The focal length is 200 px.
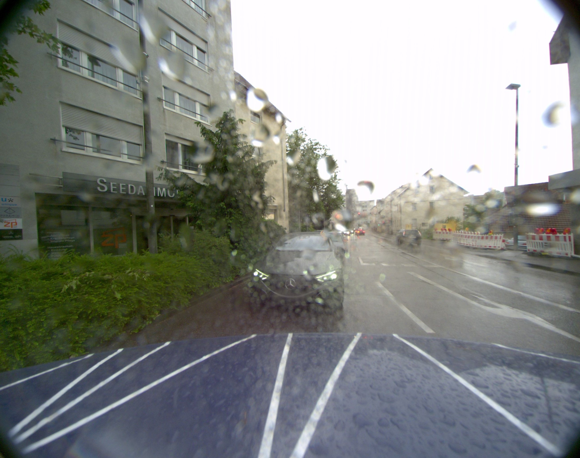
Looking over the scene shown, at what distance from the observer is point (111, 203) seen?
29.8 ft

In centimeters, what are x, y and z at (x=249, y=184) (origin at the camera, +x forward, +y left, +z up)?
(685, 141, 157)

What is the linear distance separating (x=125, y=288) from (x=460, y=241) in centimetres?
2306

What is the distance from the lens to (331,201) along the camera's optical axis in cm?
2940

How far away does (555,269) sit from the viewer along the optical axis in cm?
755

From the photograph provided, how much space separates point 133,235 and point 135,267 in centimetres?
795

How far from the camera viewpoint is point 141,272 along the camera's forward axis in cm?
391

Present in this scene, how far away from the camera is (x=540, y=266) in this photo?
27.1ft

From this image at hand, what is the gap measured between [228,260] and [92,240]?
766cm

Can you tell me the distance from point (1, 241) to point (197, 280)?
19.9ft

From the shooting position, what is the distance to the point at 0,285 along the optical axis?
2.38m

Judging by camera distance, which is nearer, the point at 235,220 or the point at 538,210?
the point at 235,220

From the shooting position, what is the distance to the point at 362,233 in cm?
4847

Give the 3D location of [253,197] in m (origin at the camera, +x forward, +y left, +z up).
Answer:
(7.44, 1.37, 1.22)

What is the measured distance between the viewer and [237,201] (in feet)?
23.2

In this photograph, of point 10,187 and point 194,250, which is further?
point 10,187

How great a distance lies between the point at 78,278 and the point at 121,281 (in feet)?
1.83

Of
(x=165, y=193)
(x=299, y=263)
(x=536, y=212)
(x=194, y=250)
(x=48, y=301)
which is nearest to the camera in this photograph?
(x=48, y=301)

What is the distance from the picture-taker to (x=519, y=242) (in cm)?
1330

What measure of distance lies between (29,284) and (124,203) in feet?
19.8

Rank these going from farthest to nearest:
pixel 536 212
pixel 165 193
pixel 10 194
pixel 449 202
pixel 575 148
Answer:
pixel 449 202
pixel 536 212
pixel 575 148
pixel 165 193
pixel 10 194

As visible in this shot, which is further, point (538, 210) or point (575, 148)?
point (538, 210)

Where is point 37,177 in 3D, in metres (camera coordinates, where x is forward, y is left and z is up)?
(6.11, 7.61, 1.61)
